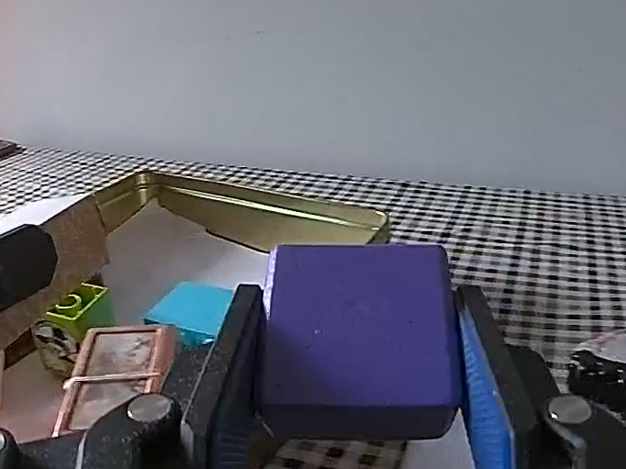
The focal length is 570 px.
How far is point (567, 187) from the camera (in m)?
0.500
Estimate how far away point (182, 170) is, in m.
0.557
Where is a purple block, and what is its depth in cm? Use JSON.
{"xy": [360, 340], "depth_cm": 10.2}
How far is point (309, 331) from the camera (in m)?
0.104
